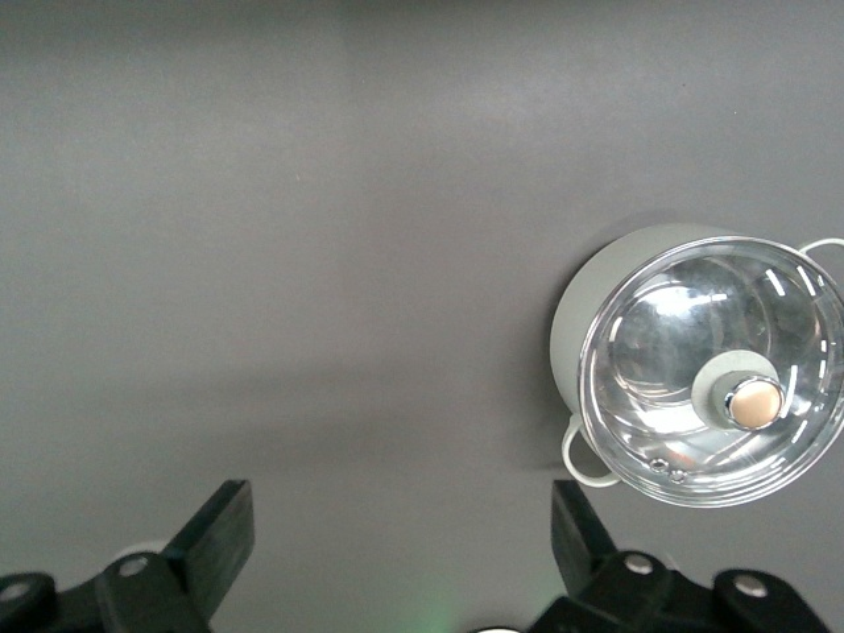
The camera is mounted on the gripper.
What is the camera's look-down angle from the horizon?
77°

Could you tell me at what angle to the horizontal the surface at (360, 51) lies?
0°

